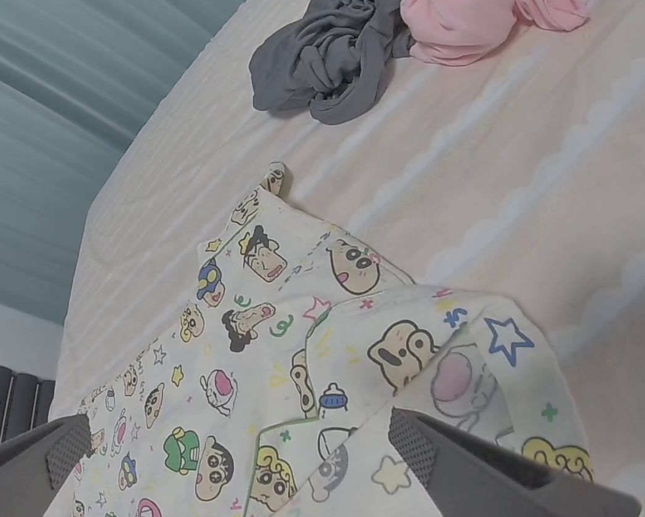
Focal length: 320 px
Comparing the spot at (x=95, y=185) with the spot at (x=116, y=468), the nearer to the camera is the spot at (x=116, y=468).
Comparing the spot at (x=239, y=430) and the spot at (x=202, y=192), the smaller distance from the camera belongs to the spot at (x=239, y=430).
Ranking the spot at (x=256, y=506) and the spot at (x=71, y=106) by depth, the farther comes out as the spot at (x=71, y=106).
The distance separating the spot at (x=256, y=506) and the spot at (x=95, y=185) is roughly 170 centimetres.
The depth of the spot at (x=190, y=11) is 103 centimetres.
